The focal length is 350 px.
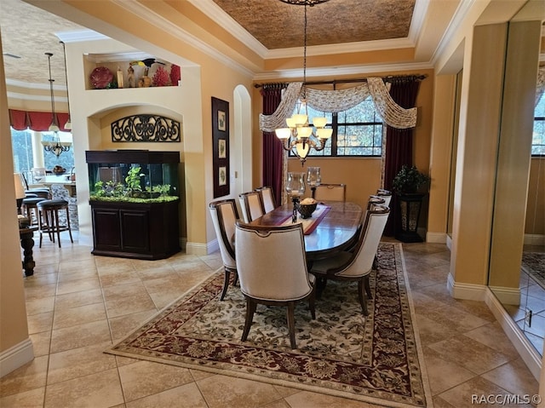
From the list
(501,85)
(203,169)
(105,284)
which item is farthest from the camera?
(203,169)

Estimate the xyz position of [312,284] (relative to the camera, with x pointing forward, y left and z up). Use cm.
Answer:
(285, -33, -66)

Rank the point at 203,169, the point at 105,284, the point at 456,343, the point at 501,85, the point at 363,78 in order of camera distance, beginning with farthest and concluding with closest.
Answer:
the point at 363,78, the point at 203,169, the point at 105,284, the point at 501,85, the point at 456,343

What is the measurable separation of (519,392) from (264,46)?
541cm

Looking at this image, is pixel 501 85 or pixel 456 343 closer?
pixel 456 343

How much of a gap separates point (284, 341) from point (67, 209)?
488cm

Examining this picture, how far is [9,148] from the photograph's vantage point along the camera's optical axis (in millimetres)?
2297

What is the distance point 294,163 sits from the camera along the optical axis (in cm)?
666

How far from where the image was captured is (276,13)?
14.1ft

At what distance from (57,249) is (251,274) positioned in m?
4.36

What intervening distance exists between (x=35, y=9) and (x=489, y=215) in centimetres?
566

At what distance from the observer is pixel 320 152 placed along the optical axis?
6.51 metres

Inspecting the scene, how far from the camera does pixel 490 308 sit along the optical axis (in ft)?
10.7

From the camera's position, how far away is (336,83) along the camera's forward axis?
617cm

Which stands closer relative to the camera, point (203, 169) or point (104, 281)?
point (104, 281)

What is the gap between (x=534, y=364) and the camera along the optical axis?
228cm

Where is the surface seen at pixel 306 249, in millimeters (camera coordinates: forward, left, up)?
(2715, -270, -353)

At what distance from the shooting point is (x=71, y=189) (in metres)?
6.59

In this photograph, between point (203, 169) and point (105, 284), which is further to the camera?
point (203, 169)

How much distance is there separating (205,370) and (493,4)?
3.59 meters

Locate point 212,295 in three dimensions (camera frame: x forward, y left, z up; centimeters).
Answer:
(362, 63, -96)

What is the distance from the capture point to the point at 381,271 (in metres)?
4.38

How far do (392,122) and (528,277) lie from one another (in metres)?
3.50
